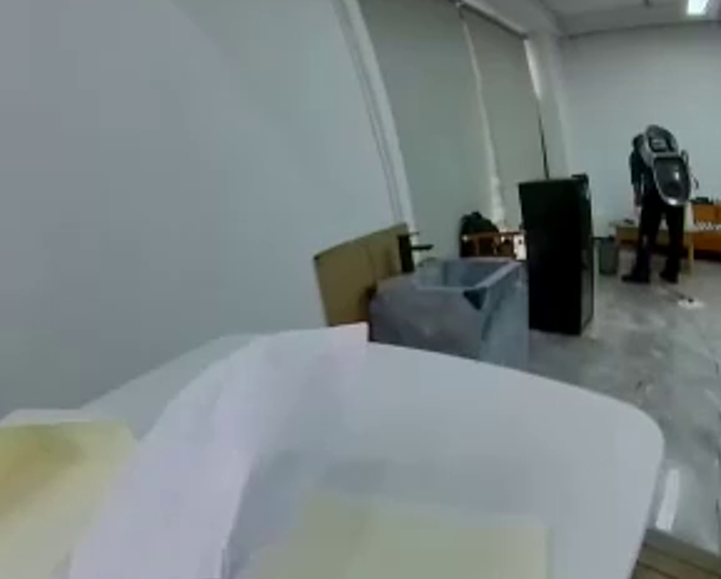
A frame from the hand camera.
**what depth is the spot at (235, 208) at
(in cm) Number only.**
125.4

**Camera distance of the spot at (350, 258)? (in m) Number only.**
1.661

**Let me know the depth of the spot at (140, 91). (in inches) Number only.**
39.5

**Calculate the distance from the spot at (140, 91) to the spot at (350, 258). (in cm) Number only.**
100.1

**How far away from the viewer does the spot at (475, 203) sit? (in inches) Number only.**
123.6

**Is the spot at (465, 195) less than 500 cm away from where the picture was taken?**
yes

